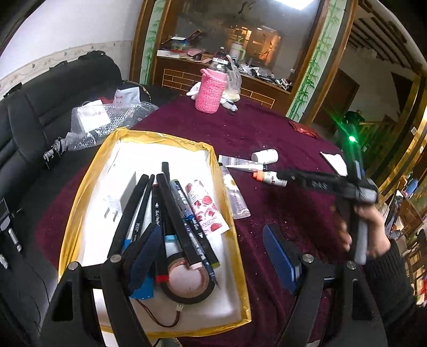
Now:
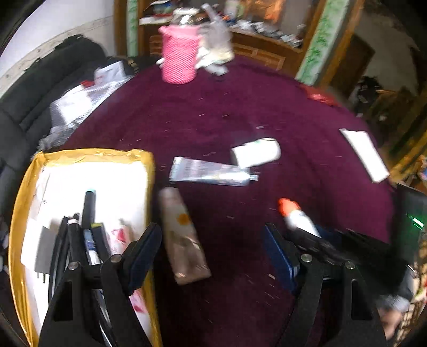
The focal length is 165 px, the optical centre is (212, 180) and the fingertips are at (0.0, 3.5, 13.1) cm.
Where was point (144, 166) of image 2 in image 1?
[208, 152]
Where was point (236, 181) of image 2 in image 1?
[257, 170]
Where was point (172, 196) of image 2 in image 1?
[225, 169]
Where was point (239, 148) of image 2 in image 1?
[257, 152]
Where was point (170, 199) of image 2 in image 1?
[224, 171]
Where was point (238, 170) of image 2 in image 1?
[258, 164]
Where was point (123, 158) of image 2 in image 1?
[192, 146]
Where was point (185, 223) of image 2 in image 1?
[234, 185]
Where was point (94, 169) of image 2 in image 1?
[168, 150]
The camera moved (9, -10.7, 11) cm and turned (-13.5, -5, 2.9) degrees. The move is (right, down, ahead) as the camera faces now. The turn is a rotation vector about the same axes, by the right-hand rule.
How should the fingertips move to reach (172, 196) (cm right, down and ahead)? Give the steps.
In image 1: (225, 169)
Lens distortion: small
Corrected for the turn = (225, 169) rotated by (13.5, 5, -2.9) degrees = (239, 127)
Disparity in y = 127 - 196 = -69 px
Pixels from centre = 127 - 180 = -53 px
Depth = (focal length · move down - pixels from centre · move ahead) / disparity = (165 · (-10.7) - (-53) · 11) / (-69) = (-1765.5 - (-583)) / (-69) = -1182.5 / (-69) = 17.1 cm
Right of the camera = (x - centre x) · depth / focal length = (172 - 212) · 17.1 / 165 = -4.1 cm
Down from the camera = (y - centre y) · depth / focal length = (196 - 180) · 17.1 / 165 = 1.7 cm
Offset = (right, down, depth) - fingertips = (-4.1, 1.7, 17.1) - (0.0, 3.5, 13.1) = (-4.1, -1.8, 4.0) cm
Between the fingers? no
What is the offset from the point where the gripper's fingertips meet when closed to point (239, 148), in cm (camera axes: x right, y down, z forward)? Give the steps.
In image 1: (257, 152)
Lens distortion: small
Corrected for the turn = (257, 152) rotated by (13.5, 5, -2.9) degrees = (274, 105)
Disparity in y = 105 - 148 = -43 px
Pixels from centre = 105 - 180 = -75 px
Depth = (focal length · move down - pixels from centre · move ahead) / disparity = (165 · (-10.7) - (-75) · 11) / (-43) = (-1765.5 - (-825)) / (-43) = -940.5 / (-43) = 21.9 cm
Right of the camera ≈ 3.8 cm
Down from the camera ≈ -4.4 cm
Offset = (right, down, depth) - fingertips = (3.8, -4.4, 21.9) - (0.0, 3.5, 13.1) = (3.8, -7.9, 8.8) cm
Between the fingers? no
